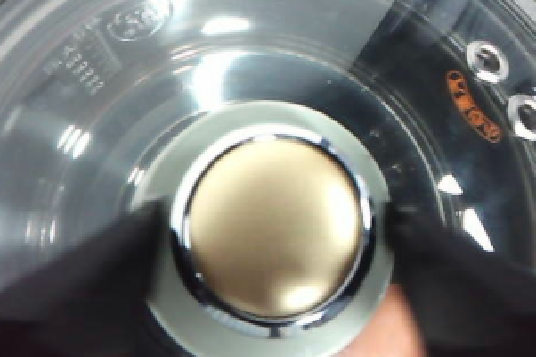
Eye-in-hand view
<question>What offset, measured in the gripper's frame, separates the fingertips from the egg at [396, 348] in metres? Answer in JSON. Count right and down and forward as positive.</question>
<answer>{"right_m": 0.036, "down_m": 0.049, "forward_m": 0.004}</answer>
